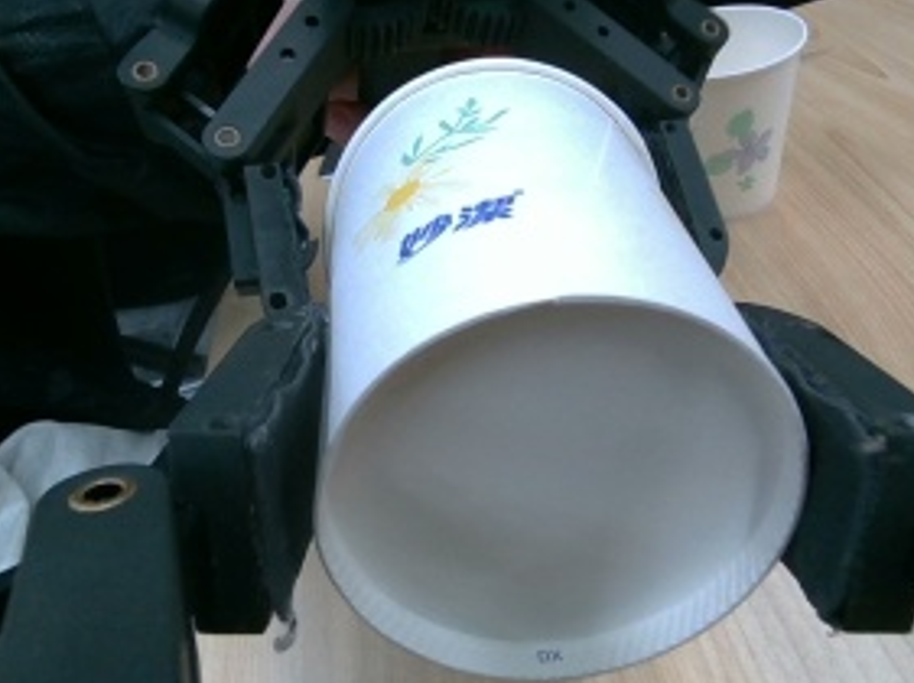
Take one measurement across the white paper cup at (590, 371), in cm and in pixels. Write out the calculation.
Physical size: about 4.7 cm
Edge pixels: (331, 362), (780, 378)
Size in the image = sqrt((780 - 331)^2 + (378 - 362)^2) = 449 px
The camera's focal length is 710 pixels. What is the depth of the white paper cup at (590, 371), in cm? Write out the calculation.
Depth = focal length * physical size / size in the image = 710 * 4.7 / 449 = 7.4 cm
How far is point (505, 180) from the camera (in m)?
0.083
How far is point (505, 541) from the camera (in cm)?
8.0
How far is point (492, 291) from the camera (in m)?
0.069
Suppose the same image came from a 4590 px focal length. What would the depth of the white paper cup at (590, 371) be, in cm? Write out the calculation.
Depth = focal length * physical size / size in the image = 4590 * 4.7 / 449 = 48.0 cm
